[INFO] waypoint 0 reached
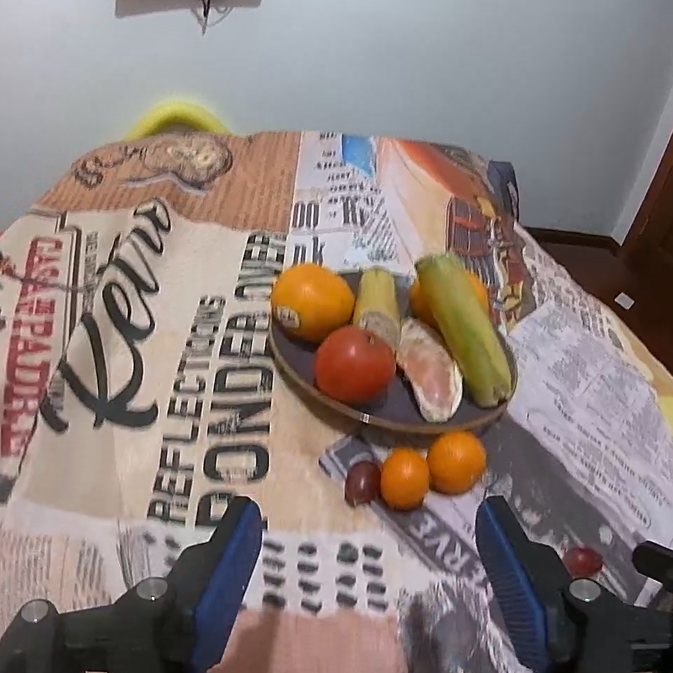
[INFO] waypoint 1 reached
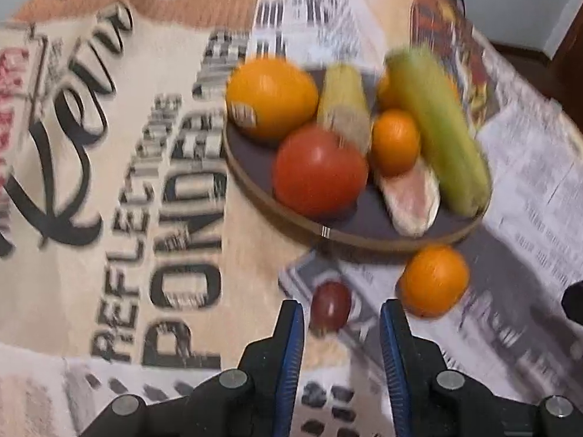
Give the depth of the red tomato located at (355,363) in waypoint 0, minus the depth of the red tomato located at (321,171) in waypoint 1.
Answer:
77 mm
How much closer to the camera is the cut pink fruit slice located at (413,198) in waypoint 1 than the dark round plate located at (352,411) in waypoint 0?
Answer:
45 mm
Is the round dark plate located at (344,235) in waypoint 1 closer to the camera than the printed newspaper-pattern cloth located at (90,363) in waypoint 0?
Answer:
yes
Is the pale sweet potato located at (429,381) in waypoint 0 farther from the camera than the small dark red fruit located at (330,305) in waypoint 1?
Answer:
yes
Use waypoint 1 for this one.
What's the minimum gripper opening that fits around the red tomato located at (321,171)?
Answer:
48 mm
